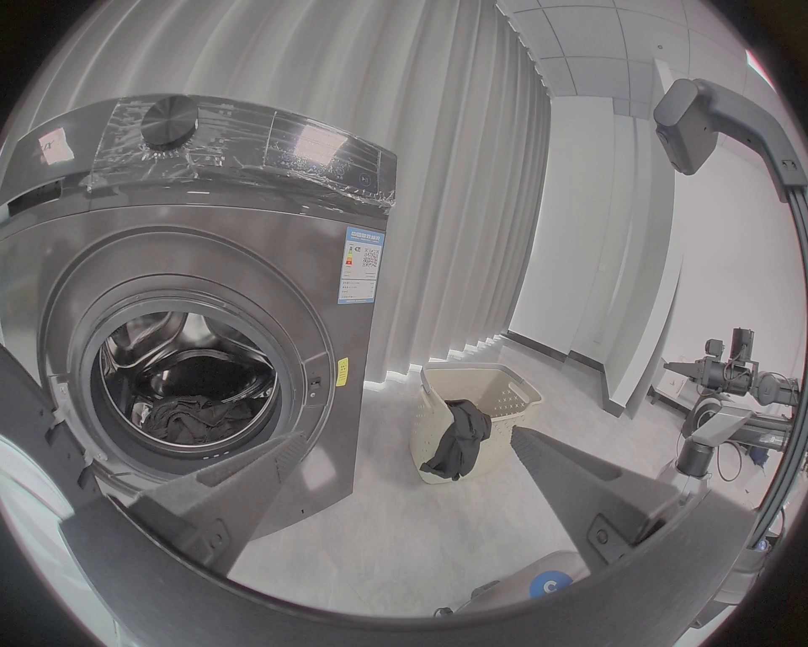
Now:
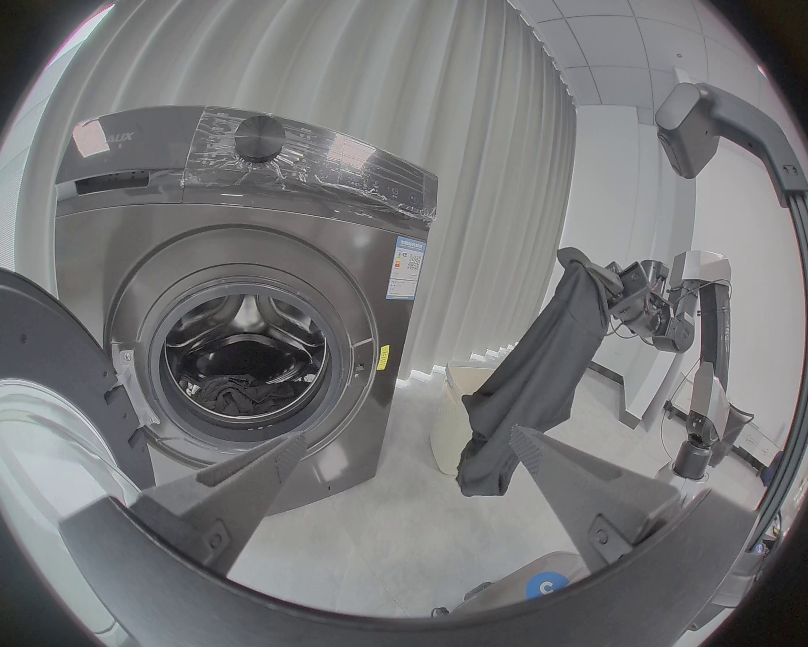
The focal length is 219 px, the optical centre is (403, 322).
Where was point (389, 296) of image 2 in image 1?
[341, 300]
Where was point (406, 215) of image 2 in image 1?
[356, 200]
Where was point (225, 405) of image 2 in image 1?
[178, 432]
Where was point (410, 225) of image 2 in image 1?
[362, 213]
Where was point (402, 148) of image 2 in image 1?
[365, 135]
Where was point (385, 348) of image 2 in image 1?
[343, 361]
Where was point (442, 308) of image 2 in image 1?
[415, 305]
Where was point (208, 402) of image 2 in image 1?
[159, 430]
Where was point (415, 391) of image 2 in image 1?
[392, 394]
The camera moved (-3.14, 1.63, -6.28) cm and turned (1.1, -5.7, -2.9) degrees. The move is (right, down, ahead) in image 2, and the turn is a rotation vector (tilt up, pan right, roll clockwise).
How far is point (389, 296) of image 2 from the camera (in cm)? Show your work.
Match in image 1: (341, 300)
Lens distortion: small
With the camera's turn undone = (341, 300) rotated by (-1.1, 5.7, 2.9) degrees = (365, 302)
Parallax in x = 365 − 389 = -24 px
Pixels from centre = 365 − 403 = -38 px
Depth = (focal length × move right − pixels from centre × move ahead) / parallax = (219 × (-3.14) − (-38) × (-6.28)) / (-24) = (-687.66 − 238.64) / (-24) = -926.3 / (-24) = 38.6 cm
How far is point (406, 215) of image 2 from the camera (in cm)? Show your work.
Match in image 1: (356, 200)
Lens distortion: too large to triangulate
Depth by eye ≈ 32.7 cm
